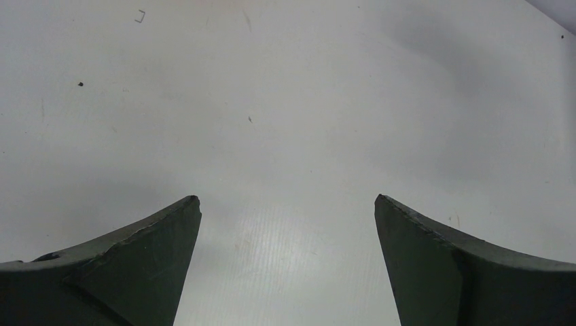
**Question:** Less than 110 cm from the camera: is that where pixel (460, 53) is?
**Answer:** Yep

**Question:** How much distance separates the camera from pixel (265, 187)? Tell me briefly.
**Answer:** Somewhere near 31.2 cm.

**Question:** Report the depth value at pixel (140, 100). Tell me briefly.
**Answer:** It's roughly 28.2 cm from the lens.

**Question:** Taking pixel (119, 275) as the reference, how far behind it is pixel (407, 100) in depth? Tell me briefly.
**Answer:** Around 32.4 cm deeper.

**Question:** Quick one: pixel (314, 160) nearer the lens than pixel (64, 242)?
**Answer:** Nope

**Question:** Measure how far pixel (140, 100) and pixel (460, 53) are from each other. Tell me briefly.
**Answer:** Close to 46.1 cm.

